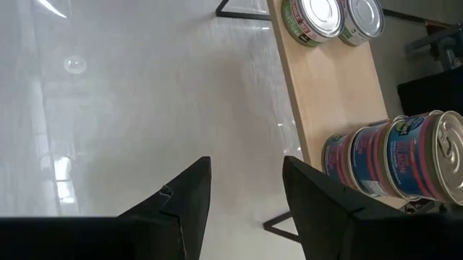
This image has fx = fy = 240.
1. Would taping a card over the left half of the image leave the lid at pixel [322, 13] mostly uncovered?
Yes
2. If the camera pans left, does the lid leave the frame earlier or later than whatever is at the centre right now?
Earlier
